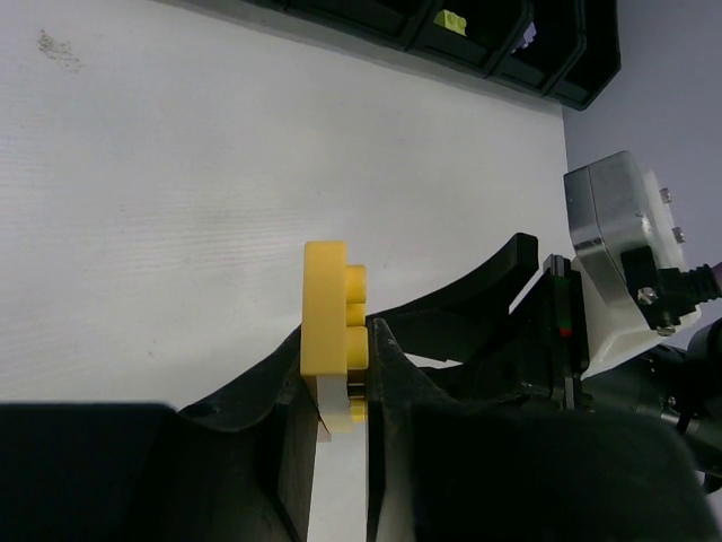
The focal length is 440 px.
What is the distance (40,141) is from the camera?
23.0 cm

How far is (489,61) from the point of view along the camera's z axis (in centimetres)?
43.6

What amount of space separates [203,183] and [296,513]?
0.792 ft

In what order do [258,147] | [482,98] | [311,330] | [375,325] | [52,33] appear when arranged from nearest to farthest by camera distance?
[311,330] → [375,325] → [52,33] → [258,147] → [482,98]

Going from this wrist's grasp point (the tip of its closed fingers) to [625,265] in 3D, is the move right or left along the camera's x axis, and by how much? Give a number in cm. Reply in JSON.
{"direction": "right", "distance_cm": 9.1}

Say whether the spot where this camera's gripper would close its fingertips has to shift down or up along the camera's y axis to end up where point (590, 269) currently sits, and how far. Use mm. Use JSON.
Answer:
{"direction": "up", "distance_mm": 20}

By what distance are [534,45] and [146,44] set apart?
0.445 metres

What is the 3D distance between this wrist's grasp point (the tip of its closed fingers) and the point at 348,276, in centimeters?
4.4

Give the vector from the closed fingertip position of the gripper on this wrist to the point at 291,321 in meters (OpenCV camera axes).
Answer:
(-0.043, 0.015, 0.179)

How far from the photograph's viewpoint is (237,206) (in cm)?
30.2

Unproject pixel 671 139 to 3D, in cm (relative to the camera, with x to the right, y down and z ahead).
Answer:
(41.5, -18.2, 57.4)

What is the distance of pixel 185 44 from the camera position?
28.1 cm

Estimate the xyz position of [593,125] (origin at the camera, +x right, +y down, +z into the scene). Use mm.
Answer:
(347, -222, 638)

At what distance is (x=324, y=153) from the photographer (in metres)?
0.352

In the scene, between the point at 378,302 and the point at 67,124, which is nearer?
the point at 67,124

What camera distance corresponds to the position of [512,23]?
0.417 m

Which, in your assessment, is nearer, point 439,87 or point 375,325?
point 375,325

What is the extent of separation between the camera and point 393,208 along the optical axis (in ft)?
1.314

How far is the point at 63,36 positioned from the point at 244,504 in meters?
0.281

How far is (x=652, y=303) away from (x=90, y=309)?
0.864 feet

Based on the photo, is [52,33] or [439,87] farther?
[439,87]

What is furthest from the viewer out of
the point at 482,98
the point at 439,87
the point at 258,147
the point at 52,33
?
the point at 482,98

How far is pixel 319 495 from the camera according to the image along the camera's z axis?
0.342 m

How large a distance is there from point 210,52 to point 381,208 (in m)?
0.180

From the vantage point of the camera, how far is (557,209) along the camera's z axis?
613 millimetres

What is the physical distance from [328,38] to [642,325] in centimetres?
31.8

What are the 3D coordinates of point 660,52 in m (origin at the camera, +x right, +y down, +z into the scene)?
(0.397, -0.294, 0.569)
